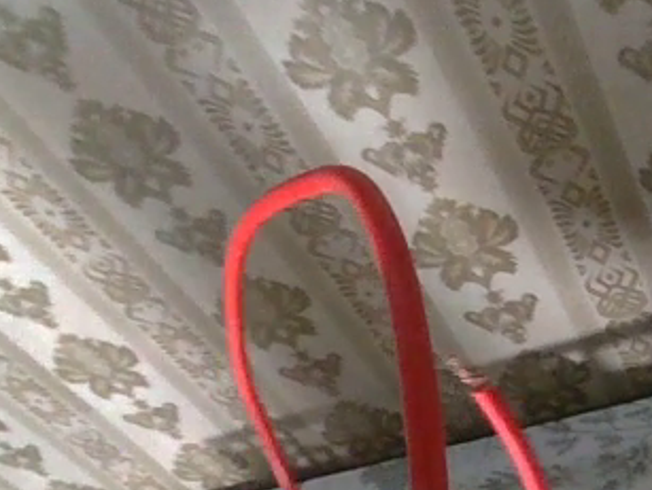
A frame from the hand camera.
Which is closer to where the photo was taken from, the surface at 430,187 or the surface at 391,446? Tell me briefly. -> The surface at 430,187 is closer.
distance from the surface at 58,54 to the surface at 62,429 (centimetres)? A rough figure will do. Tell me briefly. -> Roughly 33 cm in a straight line.
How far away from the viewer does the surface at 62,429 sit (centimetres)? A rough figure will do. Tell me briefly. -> Maybe 66 cm.
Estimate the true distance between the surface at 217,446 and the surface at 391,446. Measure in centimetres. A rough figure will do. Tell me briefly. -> Close to 14 cm.
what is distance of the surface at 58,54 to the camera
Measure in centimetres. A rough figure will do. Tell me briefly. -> Estimated at 44 cm.
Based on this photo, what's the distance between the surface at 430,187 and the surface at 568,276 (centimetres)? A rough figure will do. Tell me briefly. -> It's about 10 cm.
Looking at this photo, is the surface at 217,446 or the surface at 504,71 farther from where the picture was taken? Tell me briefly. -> That's the surface at 217,446.
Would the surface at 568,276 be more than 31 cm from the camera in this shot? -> yes
